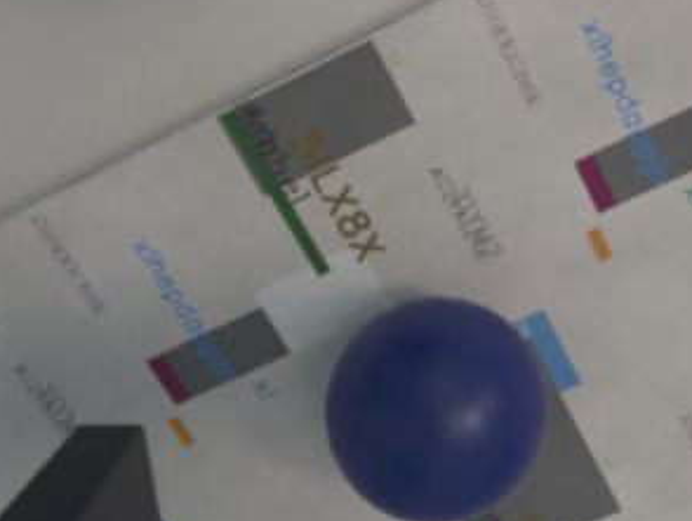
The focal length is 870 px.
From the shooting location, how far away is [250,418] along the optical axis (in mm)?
269

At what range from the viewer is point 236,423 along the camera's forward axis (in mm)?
271

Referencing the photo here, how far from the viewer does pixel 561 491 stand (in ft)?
0.861

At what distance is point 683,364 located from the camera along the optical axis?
0.787 feet

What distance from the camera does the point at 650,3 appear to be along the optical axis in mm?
204

